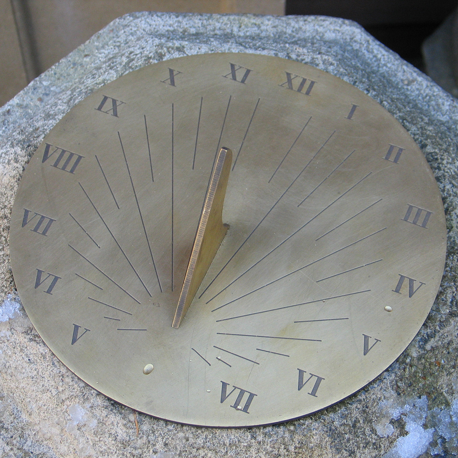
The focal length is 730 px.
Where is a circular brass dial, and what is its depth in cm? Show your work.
Pixel: (270, 262)
Opposite edges: (10, 239), (442, 239)
Span in the image = 442 − 10 = 432 px
Real span ≈ 25.0 cm
Depth = focal length × real span ÷ span in the image = 730 × 25.0 ÷ 432 = 42.2 cm
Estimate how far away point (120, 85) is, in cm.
46.0
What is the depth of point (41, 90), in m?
0.49
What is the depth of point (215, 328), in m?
0.40
